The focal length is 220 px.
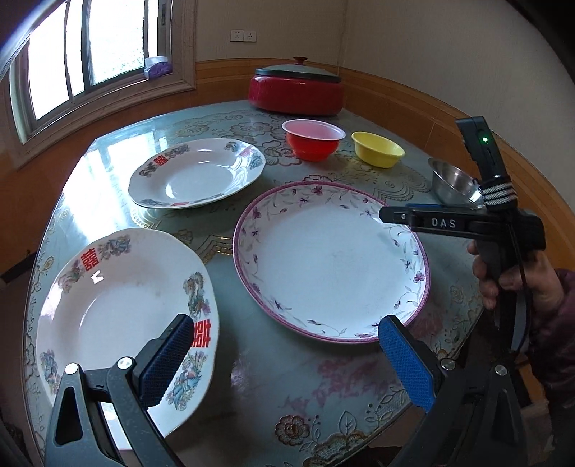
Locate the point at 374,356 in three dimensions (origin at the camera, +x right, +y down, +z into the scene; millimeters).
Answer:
(79, 96, 172)

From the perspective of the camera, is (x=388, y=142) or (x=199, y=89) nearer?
(x=388, y=142)

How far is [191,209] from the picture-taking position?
27.2 cm

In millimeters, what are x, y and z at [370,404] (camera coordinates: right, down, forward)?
(70, 129, 143)

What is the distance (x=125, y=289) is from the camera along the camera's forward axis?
0.17 m

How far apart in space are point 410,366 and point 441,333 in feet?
0.55

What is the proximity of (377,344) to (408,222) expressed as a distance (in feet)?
0.40

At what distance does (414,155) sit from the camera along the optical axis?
19.86 inches

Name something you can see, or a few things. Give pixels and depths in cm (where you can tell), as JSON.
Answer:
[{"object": "glass-topped table", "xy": [280, 388]}, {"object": "steel bowl", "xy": [454, 181], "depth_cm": 36.5}, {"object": "large purple-flowered plate", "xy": [330, 262], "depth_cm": 22.8}, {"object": "red bowl", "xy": [313, 138], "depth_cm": 32.7}, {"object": "red lidded electric pot", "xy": [296, 88], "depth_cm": 51.8}, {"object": "window", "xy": [78, 53]}]

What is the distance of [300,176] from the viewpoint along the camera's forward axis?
345 millimetres

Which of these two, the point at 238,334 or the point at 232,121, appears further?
the point at 232,121

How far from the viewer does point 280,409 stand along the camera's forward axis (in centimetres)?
13.9

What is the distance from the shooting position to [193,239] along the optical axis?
0.24 meters

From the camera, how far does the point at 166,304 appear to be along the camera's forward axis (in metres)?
0.17

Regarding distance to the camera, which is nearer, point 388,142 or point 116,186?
point 116,186

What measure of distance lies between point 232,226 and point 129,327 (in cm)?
16.2

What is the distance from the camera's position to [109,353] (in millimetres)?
133

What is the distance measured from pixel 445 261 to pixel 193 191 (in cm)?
36.9
